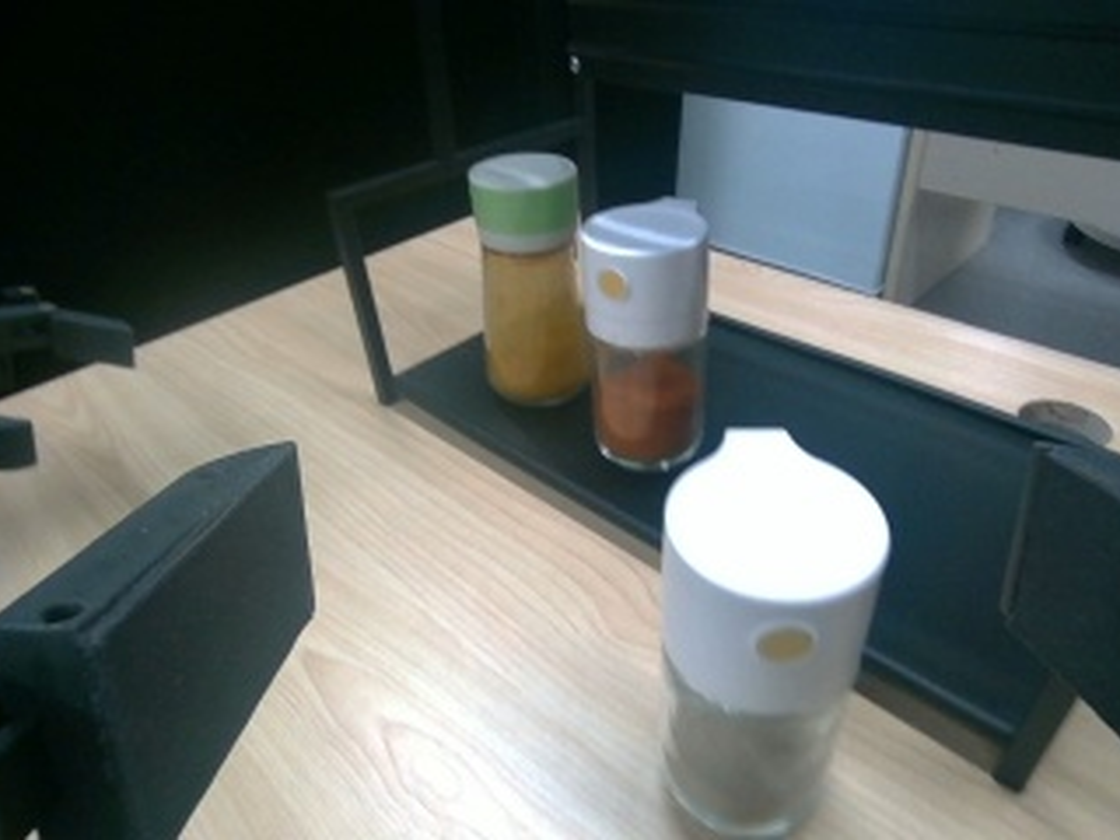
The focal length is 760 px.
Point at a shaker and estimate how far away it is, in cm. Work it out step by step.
Position in the image: (768, 631)
Edges: (663, 633), (866, 633)
Apparent size = 866 - 663 = 203 px
Actual size ≈ 5.5 cm
Distance from the camera = focal length · actual size / apparent size = 760 · 5.5 / 203 = 20.6 cm
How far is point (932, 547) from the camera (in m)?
0.363
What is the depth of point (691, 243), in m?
0.333
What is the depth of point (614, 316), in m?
0.350
